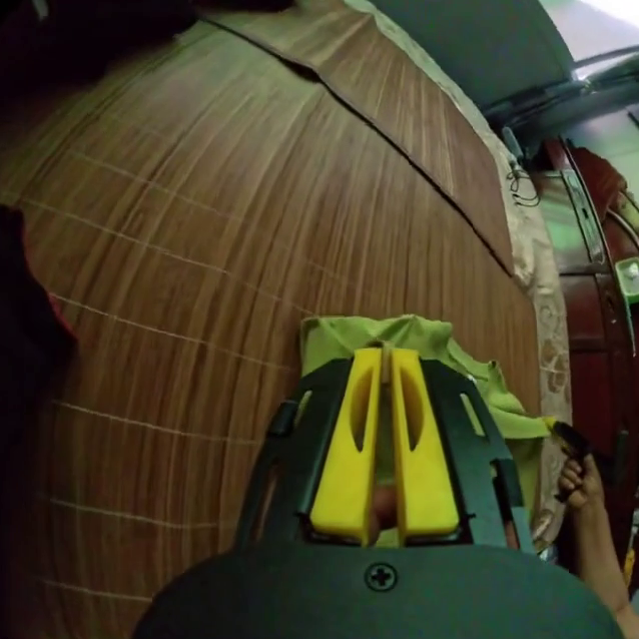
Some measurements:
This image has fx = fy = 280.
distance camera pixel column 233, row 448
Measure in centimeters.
23.8 centimeters.
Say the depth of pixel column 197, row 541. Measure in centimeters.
19.0 centimeters.
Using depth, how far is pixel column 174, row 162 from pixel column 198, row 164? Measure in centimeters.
2.8 centimeters.
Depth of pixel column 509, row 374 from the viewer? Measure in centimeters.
62.7 centimeters.
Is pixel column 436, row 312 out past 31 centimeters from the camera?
Yes.
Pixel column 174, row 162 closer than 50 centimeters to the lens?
Yes.
